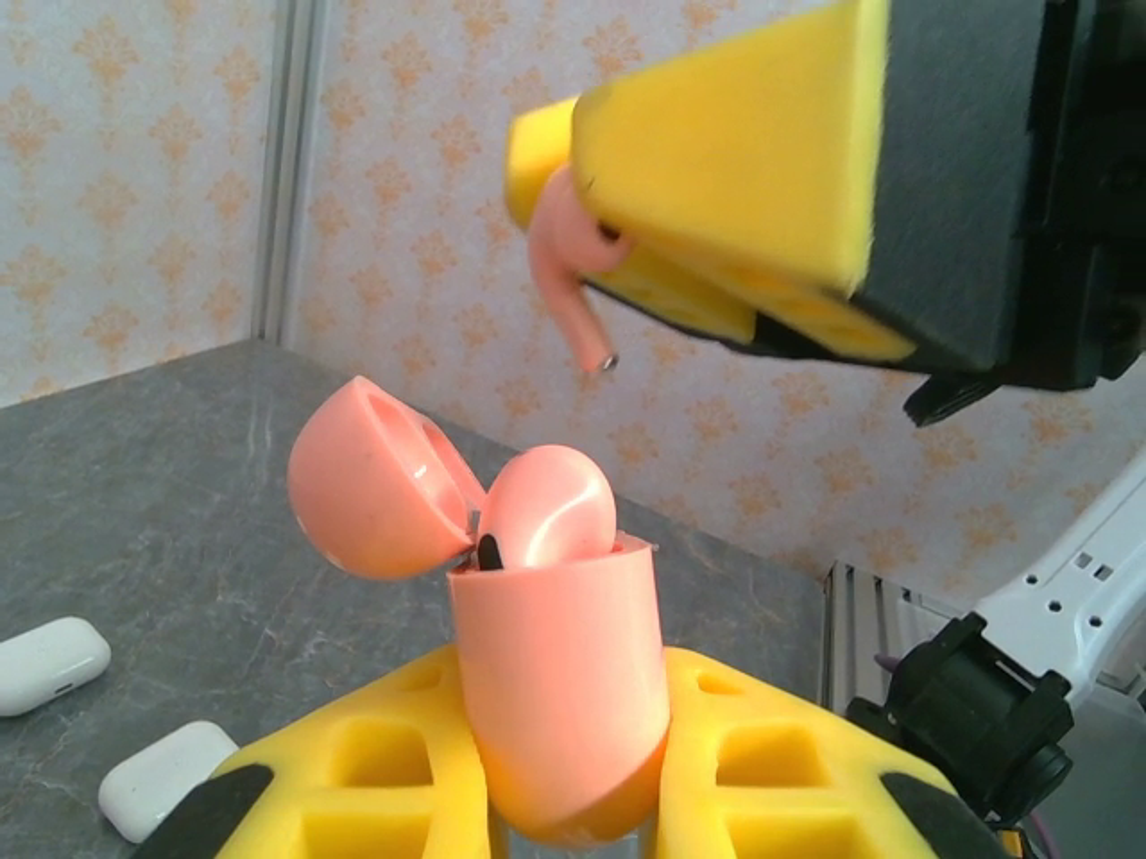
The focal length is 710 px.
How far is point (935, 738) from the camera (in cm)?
38.5
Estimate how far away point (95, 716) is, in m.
0.375
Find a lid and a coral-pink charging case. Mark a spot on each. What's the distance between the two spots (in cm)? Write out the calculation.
Lid: pixel (384, 493), depth: about 6.8 cm
Coral-pink charging case: pixel (559, 643), depth: about 6.2 cm
Difference in the image plane: about 2.1 cm
Depth difference = 6.8 - 6.2 = 0.6 cm
Distance = sqrt(difference in the image plane^2 + depth difference^2) = sqrt(2.1^2 + 0.6^2) = 2.2 cm
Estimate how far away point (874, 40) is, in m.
0.080
